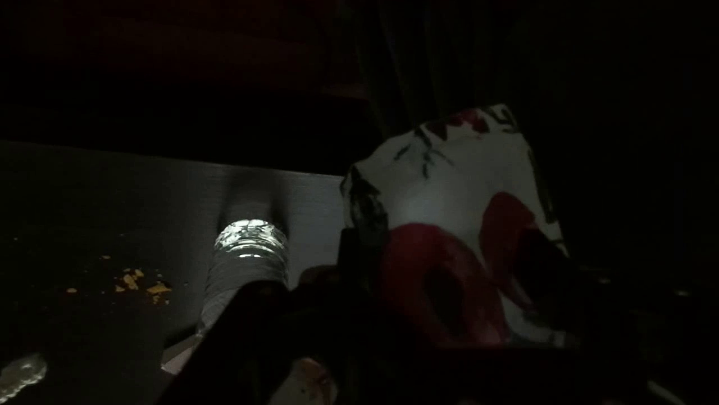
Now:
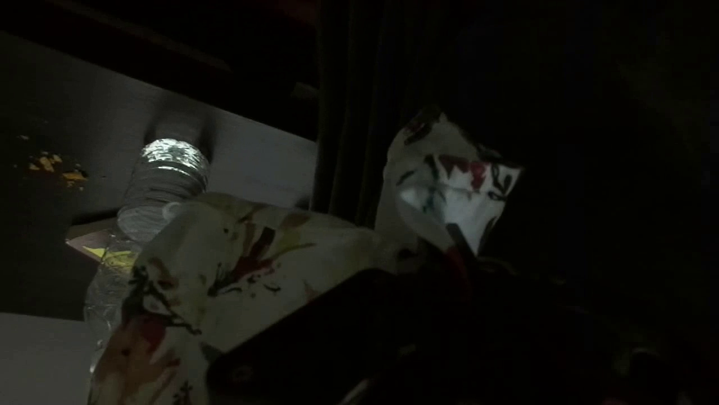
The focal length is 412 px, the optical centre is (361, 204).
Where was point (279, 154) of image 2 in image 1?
hidden
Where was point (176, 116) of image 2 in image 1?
[244, 192]
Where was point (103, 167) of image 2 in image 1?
[183, 271]
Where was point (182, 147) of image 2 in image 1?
[256, 225]
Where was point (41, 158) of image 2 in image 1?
[125, 277]
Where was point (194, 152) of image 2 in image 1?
[269, 228]
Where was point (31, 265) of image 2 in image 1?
out of view
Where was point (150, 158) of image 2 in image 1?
[226, 247]
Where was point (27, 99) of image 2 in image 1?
[103, 214]
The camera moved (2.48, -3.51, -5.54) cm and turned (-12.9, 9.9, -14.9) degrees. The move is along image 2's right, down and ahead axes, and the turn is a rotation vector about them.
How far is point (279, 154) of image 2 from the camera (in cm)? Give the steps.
Match in image 1: hidden, so can't triangulate
Depth ≈ 39.6 cm
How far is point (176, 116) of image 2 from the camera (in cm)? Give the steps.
Match in image 1: (244, 192)
Lens distortion: small
With the camera's turn undone = (244, 192) rotated by (12.9, -9.9, 14.9) degrees = (177, 50)
Parallax in y = 50 - 116 = -66 px
Pixels from centre = 50 - 204 = -154 px
Depth = (focal length · move down - pixels from centre · move ahead) / parallax = (412 · (-3.51) - (-154) · (-5.54)) / (-66) = (-1446.12 - 853.16) / (-66) = -2299.28 / (-66) = 34.8 cm
